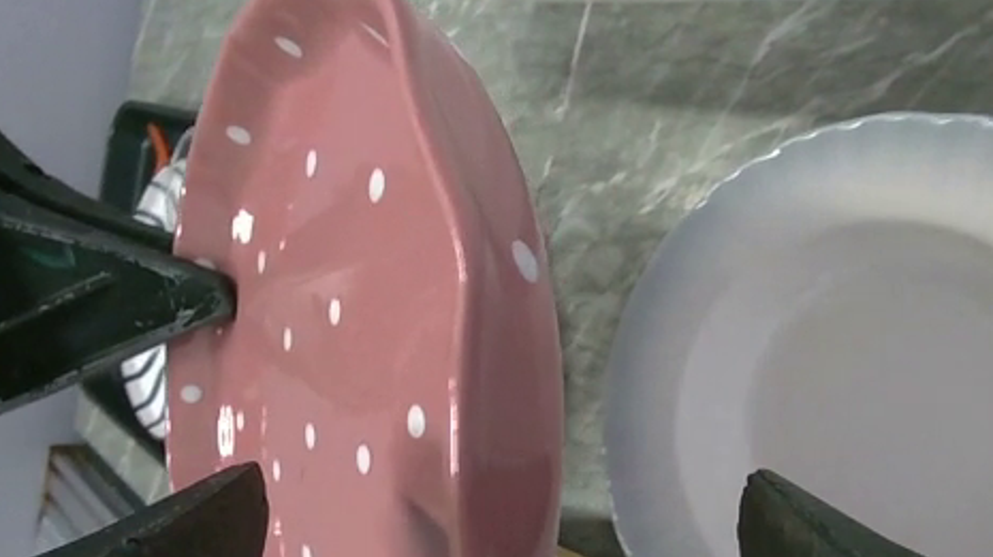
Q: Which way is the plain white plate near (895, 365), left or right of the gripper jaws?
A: Right.
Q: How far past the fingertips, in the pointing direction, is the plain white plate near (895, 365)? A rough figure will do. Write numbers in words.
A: Four inches.
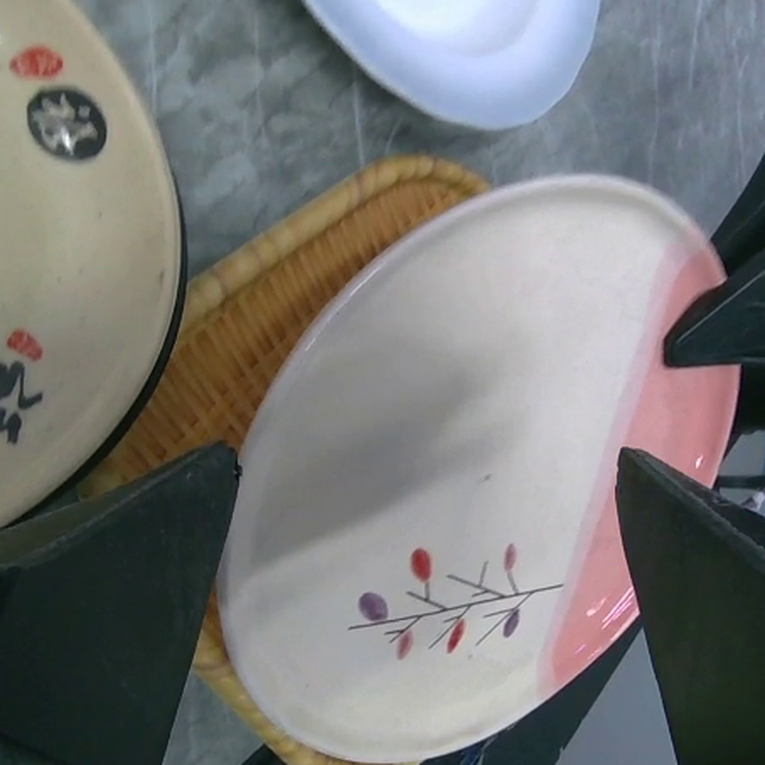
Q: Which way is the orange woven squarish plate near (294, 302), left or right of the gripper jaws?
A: Left.
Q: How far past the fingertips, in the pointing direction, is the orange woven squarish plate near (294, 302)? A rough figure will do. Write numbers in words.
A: Three inches.
